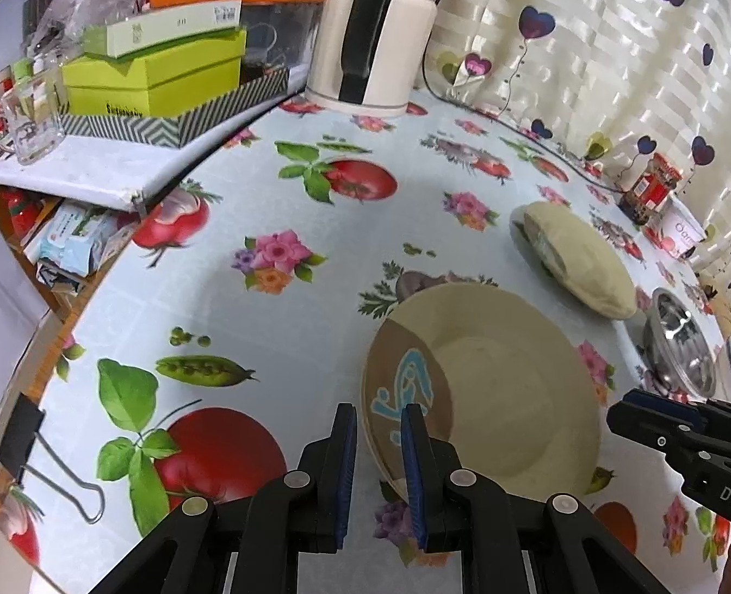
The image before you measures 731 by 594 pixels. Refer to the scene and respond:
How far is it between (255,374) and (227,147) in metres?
0.230

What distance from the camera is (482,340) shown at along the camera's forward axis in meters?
0.192

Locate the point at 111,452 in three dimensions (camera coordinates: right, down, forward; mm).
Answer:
(-131, 75, 120)

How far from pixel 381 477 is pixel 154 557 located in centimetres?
11.9

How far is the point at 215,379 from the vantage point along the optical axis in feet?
0.519

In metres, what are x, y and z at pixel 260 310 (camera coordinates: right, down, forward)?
(-0.061, 0.007, 0.188)

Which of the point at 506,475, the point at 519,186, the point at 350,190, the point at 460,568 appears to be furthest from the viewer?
the point at 519,186

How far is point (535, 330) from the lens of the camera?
193 millimetres

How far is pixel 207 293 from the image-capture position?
187mm

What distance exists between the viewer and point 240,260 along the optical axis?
20.6 cm

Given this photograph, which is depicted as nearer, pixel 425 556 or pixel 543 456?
pixel 425 556

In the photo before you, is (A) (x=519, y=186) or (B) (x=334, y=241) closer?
(B) (x=334, y=241)

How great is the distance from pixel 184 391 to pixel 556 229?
1.127 feet

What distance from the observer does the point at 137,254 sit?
0.629 ft

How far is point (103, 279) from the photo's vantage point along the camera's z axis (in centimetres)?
17.5

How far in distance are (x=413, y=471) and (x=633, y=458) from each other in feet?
0.726

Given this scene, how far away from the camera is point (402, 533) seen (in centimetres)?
12.8
